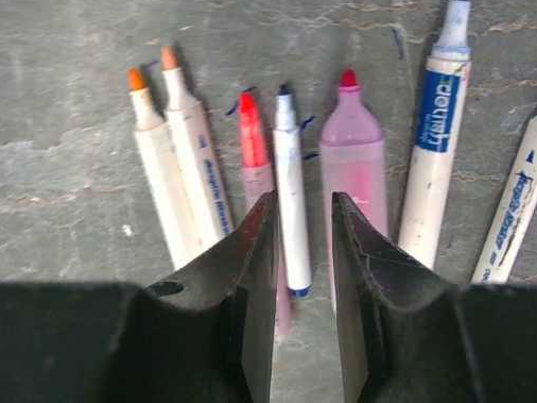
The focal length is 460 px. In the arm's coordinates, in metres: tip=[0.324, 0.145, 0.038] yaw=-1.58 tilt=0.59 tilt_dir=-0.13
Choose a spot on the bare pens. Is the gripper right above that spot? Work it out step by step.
Bare pens: at (351, 158)
Where the gripper would land: (301, 177)
Offset right in the image ≈ 0.017 m
Offset up in the image ≈ 0.010 m
Image right, in the arm's axes = (cos(yaw), sin(yaw)) = (cos(-1.58), sin(-1.58)) = (-0.009, -1.000)
Image up, in the arm's axes = (-sin(yaw), cos(yaw)) = (1.000, -0.009)
Move = offset right × image right + offset up × image up = 0.017 × (-0.009, -1.000) + 0.010 × (1.000, -0.009) = (0.010, -0.017) m
New position = tip + move = (0.324, 0.145) + (0.010, -0.017) = (0.334, 0.128) m
Length of the move = √(0.010² + (-0.017)²) = 0.01972 m
Lined up (within 0.02 m)? 0.01972 < 0.02, so yes
